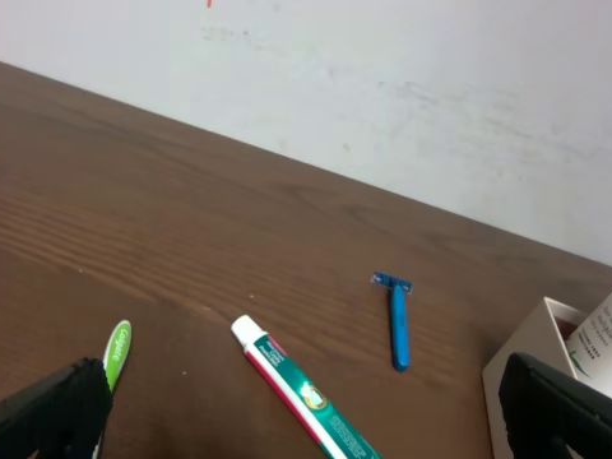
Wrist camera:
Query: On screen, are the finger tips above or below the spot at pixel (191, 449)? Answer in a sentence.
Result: In the picture, the finger tips are above the spot at pixel (191, 449).
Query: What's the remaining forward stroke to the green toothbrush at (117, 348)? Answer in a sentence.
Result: Depth-wise, along the approach, the green toothbrush at (117, 348) lies in front of the fingers by 5.1 in.
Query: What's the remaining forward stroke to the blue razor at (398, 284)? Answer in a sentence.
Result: Depth-wise, along the approach, the blue razor at (398, 284) lies in front of the fingers by 10.6 in.
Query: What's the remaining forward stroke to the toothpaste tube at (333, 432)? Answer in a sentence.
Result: Depth-wise, along the approach, the toothpaste tube at (333, 432) lies in front of the fingers by 4.0 in.
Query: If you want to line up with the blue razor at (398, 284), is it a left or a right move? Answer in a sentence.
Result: Horizontally, the blue razor at (398, 284) is offset from the gripper to the right.
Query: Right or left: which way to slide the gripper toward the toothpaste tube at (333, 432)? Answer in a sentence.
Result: In the photo, the toothpaste tube at (333, 432) is found to the right of the gripper.
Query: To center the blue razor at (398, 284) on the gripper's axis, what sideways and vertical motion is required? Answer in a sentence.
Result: The sideways and vertical offset from the gripper's axis to the blue razor at (398, 284) is 3.9 in right and 6.0 in down.
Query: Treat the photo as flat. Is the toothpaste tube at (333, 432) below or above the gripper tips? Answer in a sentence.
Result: In the photo, the toothpaste tube at (333, 432) is below the gripper tips.
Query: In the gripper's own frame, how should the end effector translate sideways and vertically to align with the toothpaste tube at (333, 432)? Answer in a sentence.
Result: Aligning the claw with the toothpaste tube at (333, 432) in gripper coordinates takes 0.9 in right and 5.9 in down.
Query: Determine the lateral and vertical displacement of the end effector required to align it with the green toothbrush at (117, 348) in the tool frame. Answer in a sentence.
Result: The alignment correction needed for the green toothbrush at (117, 348) in the gripper's own frame is 4.4 in left and 4.3 in down.
